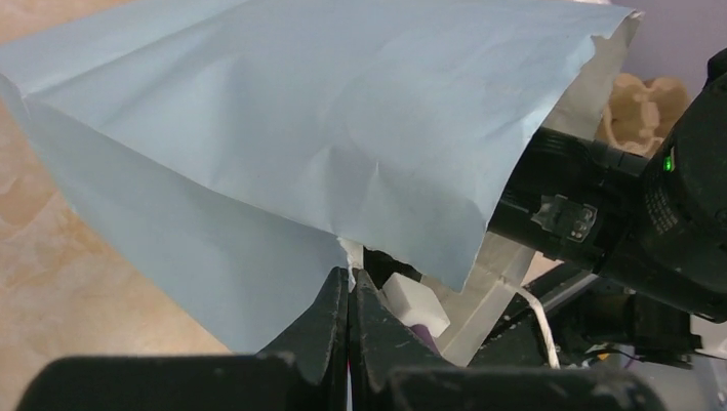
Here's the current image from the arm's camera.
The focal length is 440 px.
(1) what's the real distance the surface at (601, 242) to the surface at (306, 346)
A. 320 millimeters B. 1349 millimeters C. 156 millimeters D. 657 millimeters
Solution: C.
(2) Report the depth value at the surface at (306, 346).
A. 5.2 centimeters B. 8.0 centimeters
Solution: B.
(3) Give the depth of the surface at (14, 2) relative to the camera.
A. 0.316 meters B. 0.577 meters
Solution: A.
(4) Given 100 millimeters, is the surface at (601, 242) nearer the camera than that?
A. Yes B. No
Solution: B.
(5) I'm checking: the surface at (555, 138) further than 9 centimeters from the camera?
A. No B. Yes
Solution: B.
